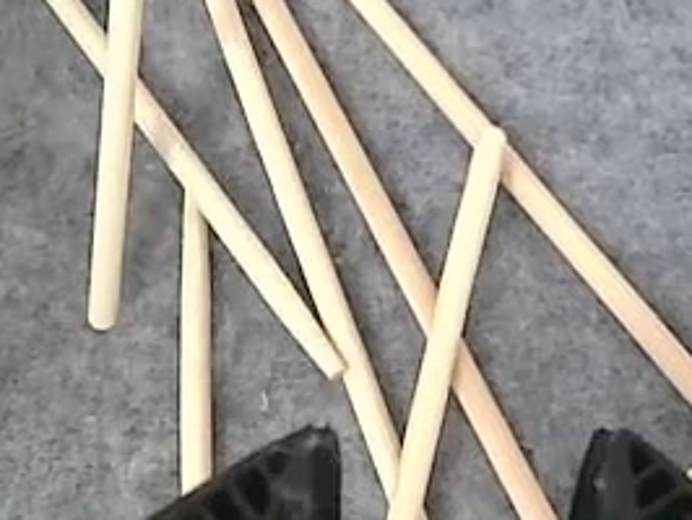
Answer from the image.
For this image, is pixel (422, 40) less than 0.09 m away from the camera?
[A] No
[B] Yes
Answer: A
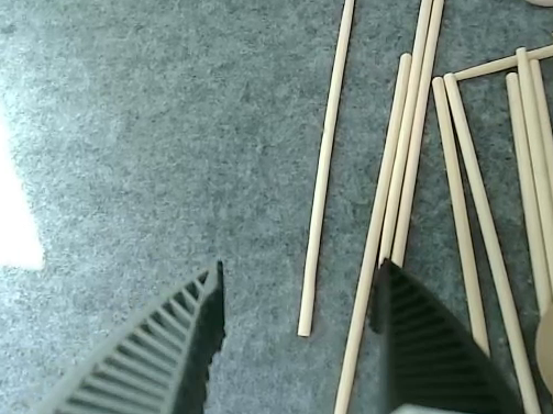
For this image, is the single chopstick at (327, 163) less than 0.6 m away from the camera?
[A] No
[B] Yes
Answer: B
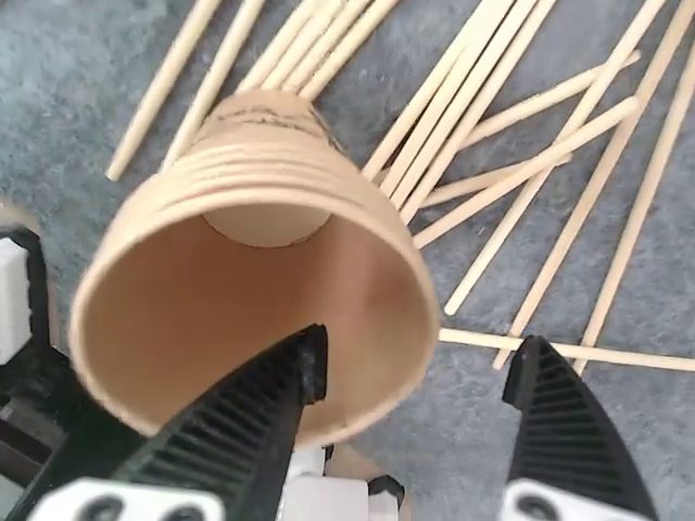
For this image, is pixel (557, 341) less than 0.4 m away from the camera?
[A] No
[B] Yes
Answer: B
